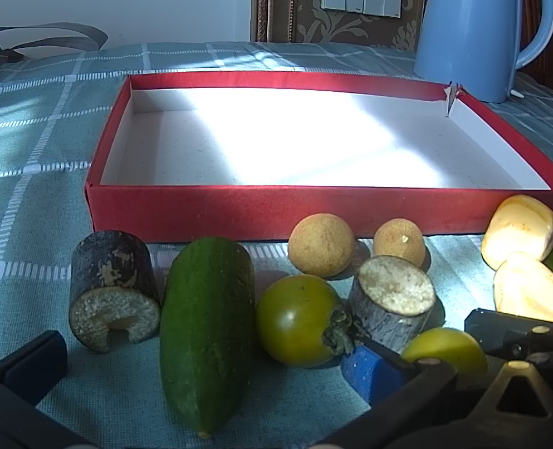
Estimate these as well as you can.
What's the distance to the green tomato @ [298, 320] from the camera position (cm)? 13.4 centimeters
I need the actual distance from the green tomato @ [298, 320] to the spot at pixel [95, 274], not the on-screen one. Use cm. 7.2 centimeters
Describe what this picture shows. Various fruits, vegetables and cut dark-skinned stubs lie on a blue-green checked cloth in front of an open red box with a white inside, with a blue jug or kettle behind.
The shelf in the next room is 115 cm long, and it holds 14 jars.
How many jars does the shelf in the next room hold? The shelf holds 14 jars.
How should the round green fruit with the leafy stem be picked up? Gently, without squeezing it.
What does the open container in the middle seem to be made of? It seems to be made of cardboard.
